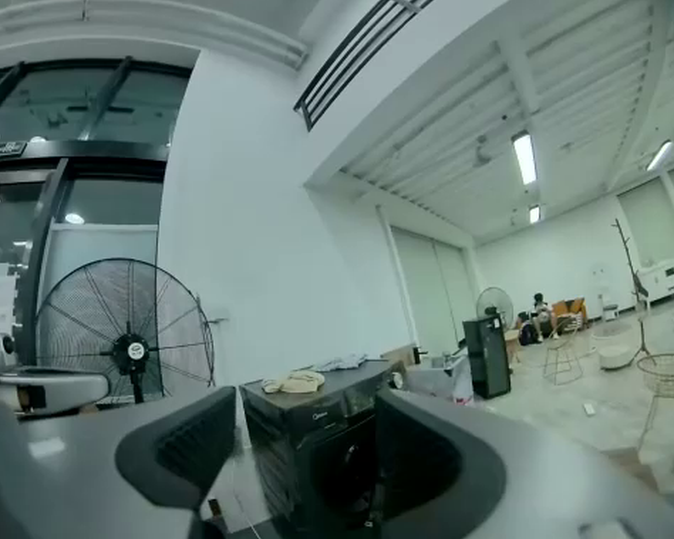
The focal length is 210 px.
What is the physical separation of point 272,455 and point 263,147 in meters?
2.276

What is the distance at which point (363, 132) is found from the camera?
1565 mm

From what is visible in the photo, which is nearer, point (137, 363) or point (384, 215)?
point (137, 363)

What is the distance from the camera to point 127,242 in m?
1.131

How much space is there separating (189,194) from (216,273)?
61.5 cm

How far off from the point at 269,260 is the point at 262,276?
137 millimetres

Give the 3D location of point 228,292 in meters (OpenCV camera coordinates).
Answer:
(-0.677, 0.136, 1.223)

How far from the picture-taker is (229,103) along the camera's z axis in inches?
68.97

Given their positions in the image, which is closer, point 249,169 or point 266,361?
point 266,361

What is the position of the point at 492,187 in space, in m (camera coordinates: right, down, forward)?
(2.578, -1.373, 3.162)

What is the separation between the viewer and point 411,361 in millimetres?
2104

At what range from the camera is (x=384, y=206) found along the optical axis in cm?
287.9

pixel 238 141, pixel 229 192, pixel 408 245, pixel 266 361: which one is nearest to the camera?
pixel 266 361

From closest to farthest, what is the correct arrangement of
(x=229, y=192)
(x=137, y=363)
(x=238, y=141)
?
(x=137, y=363) < (x=229, y=192) < (x=238, y=141)

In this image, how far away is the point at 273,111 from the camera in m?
2.134

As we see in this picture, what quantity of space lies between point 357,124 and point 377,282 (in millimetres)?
1460

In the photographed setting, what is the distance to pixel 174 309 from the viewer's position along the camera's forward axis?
0.979 m

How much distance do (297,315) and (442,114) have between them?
2.198m

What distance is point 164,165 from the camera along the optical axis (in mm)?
1384

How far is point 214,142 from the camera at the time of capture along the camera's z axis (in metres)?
1.493

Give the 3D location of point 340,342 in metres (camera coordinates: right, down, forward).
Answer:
(0.038, 0.584, 1.681)

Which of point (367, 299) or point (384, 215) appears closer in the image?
point (367, 299)

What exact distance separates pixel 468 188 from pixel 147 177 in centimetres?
406.8
